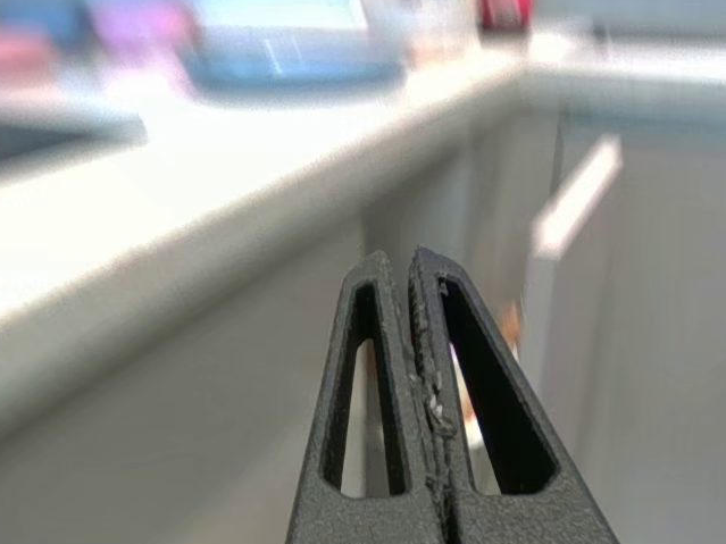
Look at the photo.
How far away from the viewer does the spot at pixel <668, 286> sit?
=> roughly 0.801 m
Which sits in front relative to the camera, the spot at pixel <241, 151> or the spot at pixel <659, 72>?
=> the spot at pixel <241, 151>
From the spot at pixel <507, 90>, how far is the spot at pixel <194, 335>?
=> roughly 0.481 m
What's the distance to the spot at pixel <507, 90> from the camera position?
=> roughly 0.745 m
Can you tell me which is farther away, the spot at pixel <681, 45> or the spot at pixel <194, 335>?
=> the spot at pixel <681, 45>
Quick one: depth of the spot at pixel <223, 120>?
=> roughly 0.489 m
